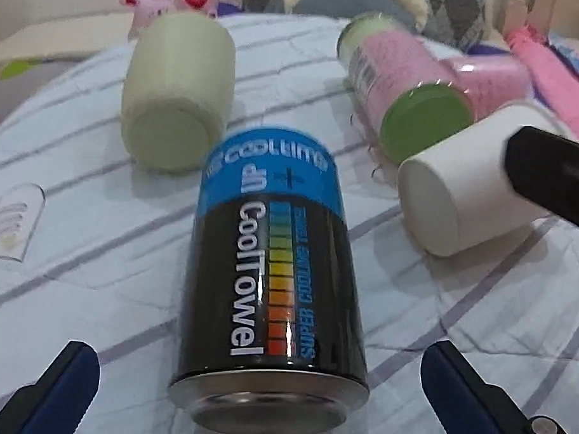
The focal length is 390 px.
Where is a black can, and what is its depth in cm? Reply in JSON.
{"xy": [271, 360], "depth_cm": 9.7}
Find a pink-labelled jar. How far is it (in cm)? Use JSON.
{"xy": [489, 82], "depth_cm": 24.2}
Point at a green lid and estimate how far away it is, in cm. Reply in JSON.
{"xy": [430, 113], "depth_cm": 21.2}
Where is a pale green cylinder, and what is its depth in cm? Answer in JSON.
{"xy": [179, 82], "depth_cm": 20.8}
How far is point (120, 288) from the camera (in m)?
0.18
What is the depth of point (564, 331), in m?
0.15
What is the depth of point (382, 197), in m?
0.23
